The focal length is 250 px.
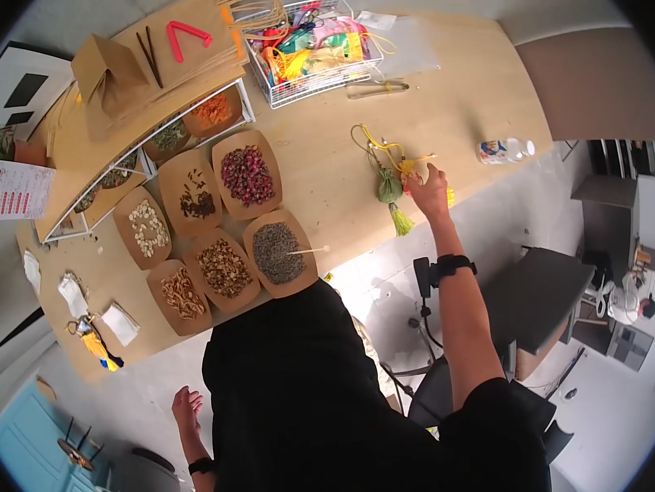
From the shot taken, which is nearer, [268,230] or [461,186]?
[268,230]

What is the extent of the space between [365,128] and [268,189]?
0.833 feet

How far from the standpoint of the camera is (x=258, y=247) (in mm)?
496

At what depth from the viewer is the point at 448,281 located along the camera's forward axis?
0.363 meters

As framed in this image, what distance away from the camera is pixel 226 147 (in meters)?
0.457

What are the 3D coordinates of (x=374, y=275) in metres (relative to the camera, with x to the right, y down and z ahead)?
(0.459, 0.284, 2.416)

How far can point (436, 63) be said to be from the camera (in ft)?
1.690

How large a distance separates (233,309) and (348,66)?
22.16 inches

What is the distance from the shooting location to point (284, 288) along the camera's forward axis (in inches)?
20.52

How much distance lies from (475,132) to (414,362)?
163.9 centimetres

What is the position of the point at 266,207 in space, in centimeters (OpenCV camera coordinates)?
(-11.9, -7.6, 48.0)

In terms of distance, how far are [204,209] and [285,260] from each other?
0.205 metres

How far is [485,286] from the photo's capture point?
1898 millimetres

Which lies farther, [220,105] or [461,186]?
[461,186]

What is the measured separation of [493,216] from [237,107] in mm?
1985

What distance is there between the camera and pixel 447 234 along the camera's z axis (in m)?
0.392

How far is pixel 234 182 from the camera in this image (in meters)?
0.467

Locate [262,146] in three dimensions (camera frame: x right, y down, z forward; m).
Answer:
(-0.130, -0.201, 0.470)

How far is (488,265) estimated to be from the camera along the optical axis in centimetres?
183.3

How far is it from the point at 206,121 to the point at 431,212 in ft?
1.575
